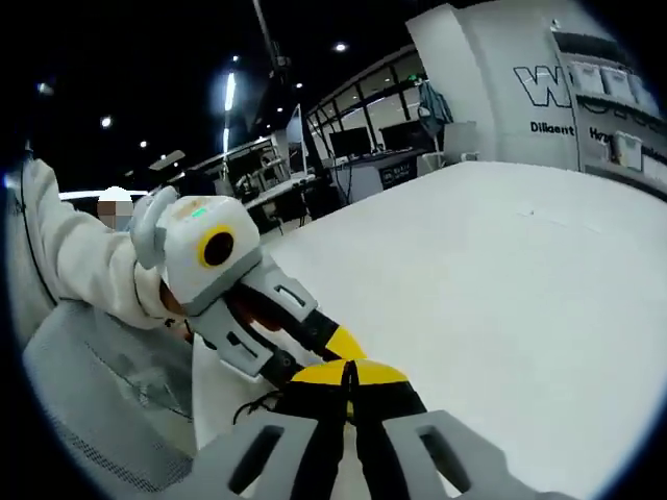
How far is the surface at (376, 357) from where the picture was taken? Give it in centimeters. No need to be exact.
The depth is 18 centimeters.

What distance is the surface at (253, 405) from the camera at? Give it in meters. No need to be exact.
It's 0.16 meters away.

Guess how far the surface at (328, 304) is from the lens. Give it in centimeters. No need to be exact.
About 27 centimeters from the camera.

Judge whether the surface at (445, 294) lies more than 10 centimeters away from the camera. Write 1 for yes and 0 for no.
1

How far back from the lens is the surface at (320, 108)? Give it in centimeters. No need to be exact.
It's about 409 centimeters away.

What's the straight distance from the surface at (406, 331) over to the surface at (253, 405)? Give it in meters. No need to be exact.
0.16 meters

